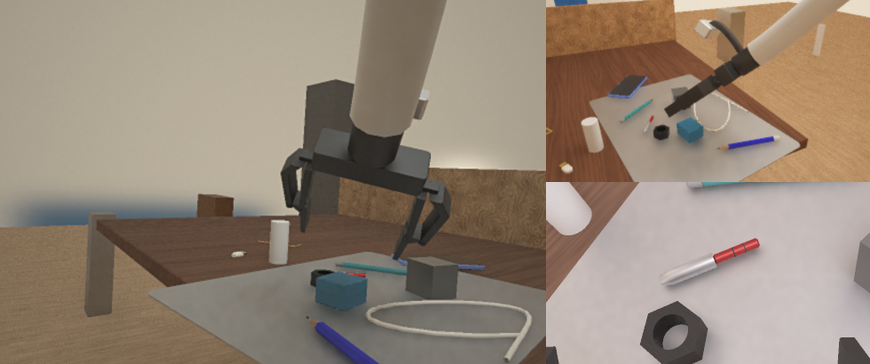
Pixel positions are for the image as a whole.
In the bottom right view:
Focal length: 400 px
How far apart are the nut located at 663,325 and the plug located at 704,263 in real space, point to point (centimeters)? 4.5 centimeters
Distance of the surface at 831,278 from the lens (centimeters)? 23.1 centimeters
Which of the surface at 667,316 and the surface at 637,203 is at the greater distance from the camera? The surface at 637,203
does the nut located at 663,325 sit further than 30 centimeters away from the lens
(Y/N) N
